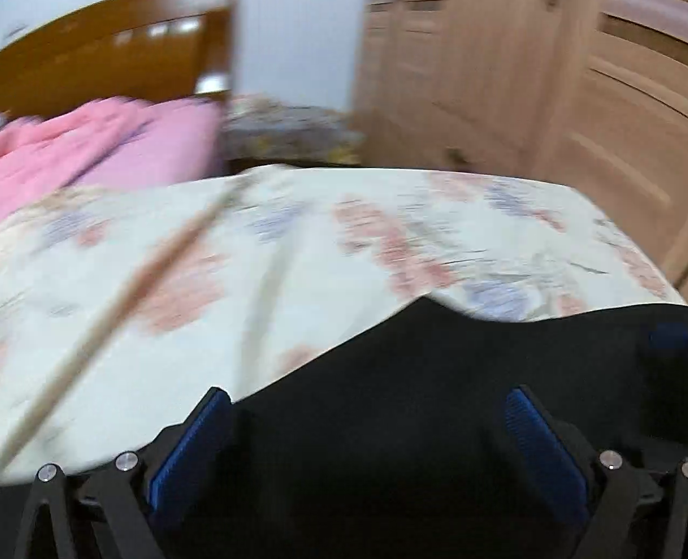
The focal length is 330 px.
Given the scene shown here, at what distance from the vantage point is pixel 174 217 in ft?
0.915

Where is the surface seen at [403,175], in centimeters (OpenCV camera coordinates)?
(7.2, -13.0, 39.8)

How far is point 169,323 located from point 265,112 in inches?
58.49

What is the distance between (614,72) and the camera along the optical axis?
33.7 centimetres

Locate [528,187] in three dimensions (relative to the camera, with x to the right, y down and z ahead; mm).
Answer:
(281, -147, 446)

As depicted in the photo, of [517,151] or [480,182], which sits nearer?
[480,182]

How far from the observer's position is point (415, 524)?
0.345 feet

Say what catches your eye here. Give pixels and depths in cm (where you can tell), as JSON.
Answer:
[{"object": "black cloth pants", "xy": [426, 375], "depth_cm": 16.1}, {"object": "brown wooden headboard", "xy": [101, 56]}]

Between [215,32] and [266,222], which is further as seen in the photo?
[215,32]

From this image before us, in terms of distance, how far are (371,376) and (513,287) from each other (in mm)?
169

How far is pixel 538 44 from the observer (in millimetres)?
473

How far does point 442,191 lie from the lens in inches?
14.83

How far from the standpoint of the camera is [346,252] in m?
0.268

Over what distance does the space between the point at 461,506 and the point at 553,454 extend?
6.5cm

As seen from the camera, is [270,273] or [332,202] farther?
[332,202]

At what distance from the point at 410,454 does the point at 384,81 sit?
134.7 centimetres

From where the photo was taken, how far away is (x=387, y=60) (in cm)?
110.4

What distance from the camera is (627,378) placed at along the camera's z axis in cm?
15.9
